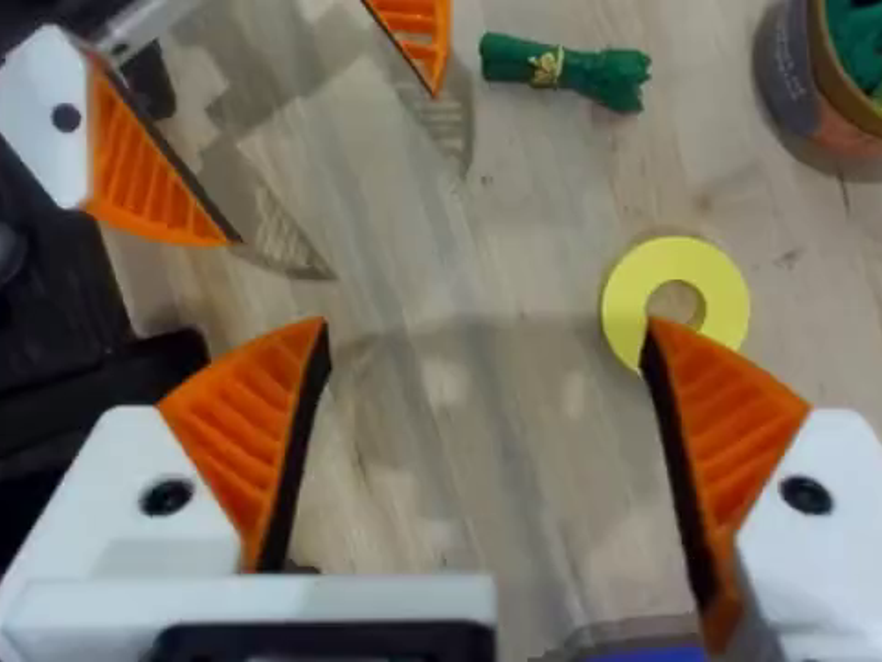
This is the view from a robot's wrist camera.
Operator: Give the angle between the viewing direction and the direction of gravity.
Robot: 5 deg
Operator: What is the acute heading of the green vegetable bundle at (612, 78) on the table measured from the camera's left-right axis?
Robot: 4 deg
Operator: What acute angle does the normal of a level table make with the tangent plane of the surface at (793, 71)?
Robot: 7 deg
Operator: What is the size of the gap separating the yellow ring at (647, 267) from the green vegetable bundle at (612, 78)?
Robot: 0.08m
